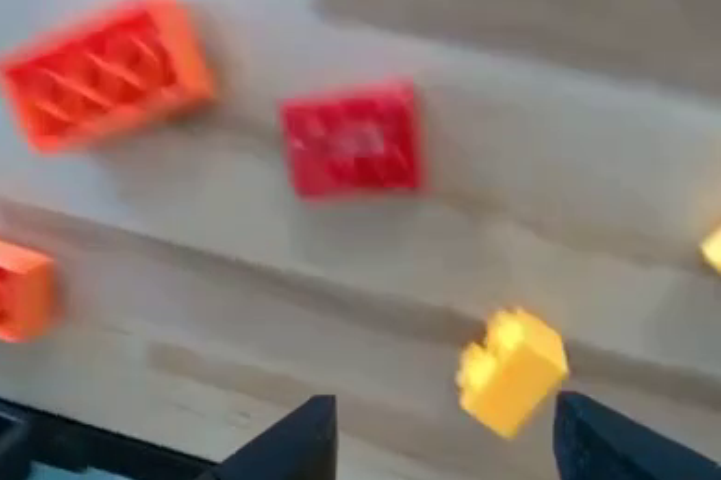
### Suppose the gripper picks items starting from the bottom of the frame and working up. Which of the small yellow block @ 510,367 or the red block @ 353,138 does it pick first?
The small yellow block

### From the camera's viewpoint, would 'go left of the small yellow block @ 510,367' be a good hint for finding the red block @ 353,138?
Yes

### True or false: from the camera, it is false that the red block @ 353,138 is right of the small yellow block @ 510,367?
True

